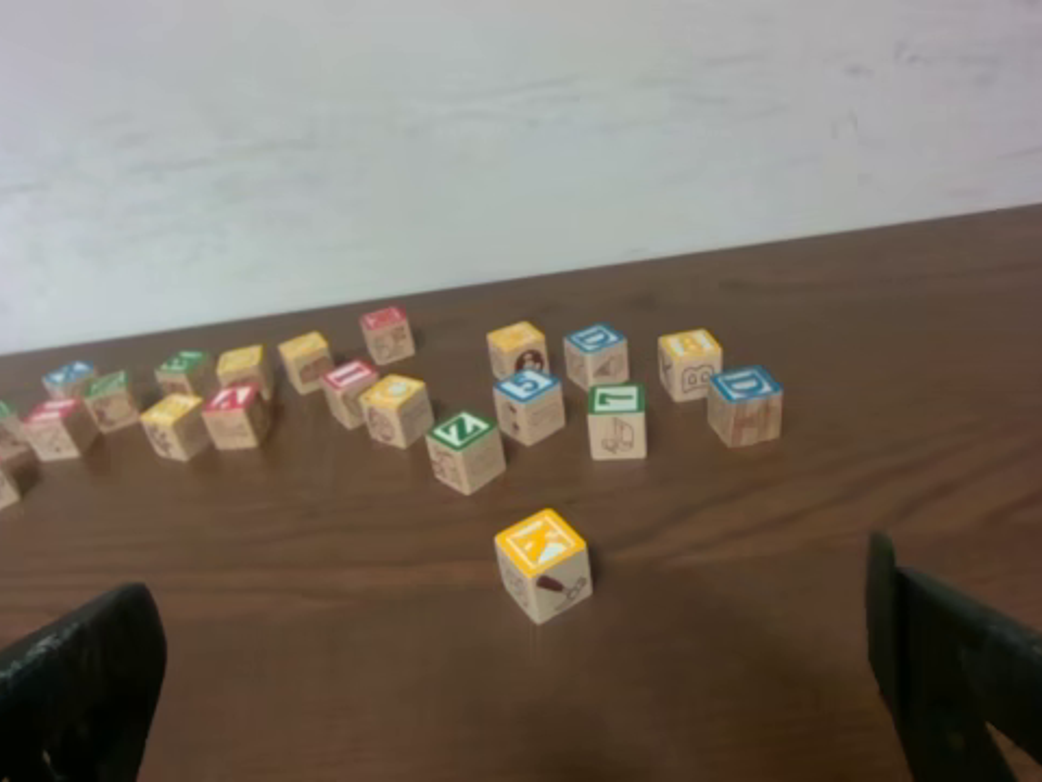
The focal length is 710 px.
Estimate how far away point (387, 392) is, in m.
0.426
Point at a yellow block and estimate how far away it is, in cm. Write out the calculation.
Pixel: (541, 541)
Endpoints: (511, 558), (570, 526)
Span in pixels = √((570 − 511)² + (558 − 526)²) = 67 px
True span ≈ 2.9 cm
Distance = focal length × true span / span in pixels = 710 × 2.9 / 67 = 30.7 cm
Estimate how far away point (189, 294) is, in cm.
62.4
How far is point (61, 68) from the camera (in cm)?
52.7
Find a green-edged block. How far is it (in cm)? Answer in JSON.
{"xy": [463, 426], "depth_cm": 38.2}
